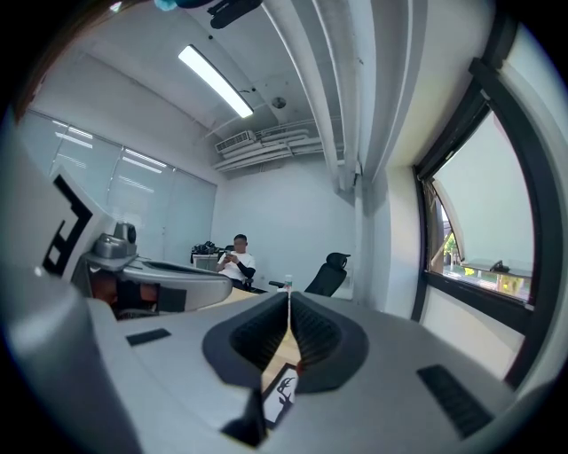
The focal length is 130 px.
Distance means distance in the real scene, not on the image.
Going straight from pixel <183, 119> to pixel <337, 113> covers 3.04 m.
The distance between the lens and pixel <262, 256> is 2.48 m.
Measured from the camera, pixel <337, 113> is 1.73 m away.
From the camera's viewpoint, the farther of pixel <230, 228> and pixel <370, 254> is pixel <230, 228>.
